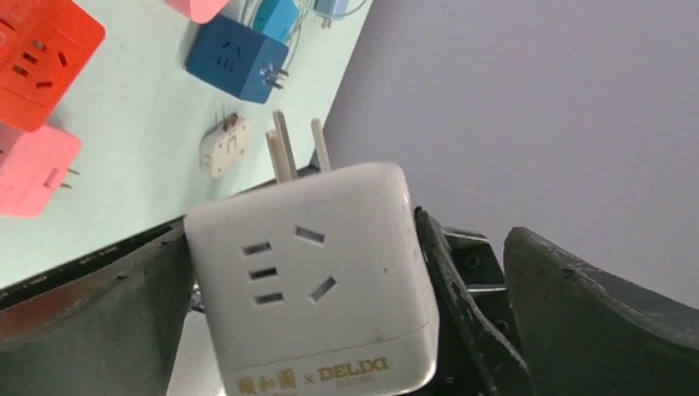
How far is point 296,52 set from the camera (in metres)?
0.633

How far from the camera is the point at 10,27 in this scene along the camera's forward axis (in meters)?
0.193

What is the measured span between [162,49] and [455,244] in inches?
12.43

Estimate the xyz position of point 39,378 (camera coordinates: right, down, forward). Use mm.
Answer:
(-45, 26, 76)

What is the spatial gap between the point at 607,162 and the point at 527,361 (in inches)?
28.71

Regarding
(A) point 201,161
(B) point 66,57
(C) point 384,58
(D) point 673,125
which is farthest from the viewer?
(C) point 384,58

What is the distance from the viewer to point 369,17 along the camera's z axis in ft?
2.740

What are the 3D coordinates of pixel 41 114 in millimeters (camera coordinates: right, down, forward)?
(-139, -38, 231)

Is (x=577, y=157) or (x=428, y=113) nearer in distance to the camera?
(x=577, y=157)

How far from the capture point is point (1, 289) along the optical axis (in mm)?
394

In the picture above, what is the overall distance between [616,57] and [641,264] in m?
0.317

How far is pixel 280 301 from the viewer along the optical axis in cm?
13.2

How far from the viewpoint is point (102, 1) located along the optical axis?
13.39 inches

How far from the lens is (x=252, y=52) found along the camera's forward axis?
1.428ft

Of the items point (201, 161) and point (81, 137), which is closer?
point (81, 137)

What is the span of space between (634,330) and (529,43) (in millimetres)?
762

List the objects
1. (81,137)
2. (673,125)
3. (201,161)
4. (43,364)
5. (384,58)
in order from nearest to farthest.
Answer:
(43,364), (81,137), (201,161), (673,125), (384,58)

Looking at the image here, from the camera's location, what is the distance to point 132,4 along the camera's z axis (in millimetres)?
365

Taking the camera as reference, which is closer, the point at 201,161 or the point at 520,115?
the point at 201,161

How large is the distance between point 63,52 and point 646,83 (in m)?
0.749

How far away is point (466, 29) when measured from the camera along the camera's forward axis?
2.585 ft

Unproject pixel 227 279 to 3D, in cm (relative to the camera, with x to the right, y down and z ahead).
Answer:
(-3.1, 2.1, 13.4)

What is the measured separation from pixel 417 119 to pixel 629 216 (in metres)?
0.358
